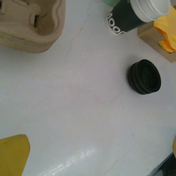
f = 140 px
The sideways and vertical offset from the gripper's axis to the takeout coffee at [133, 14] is 7.0 centimetres right and 8.0 centimetres up.
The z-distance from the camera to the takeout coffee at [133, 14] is 30.1 centimetres.
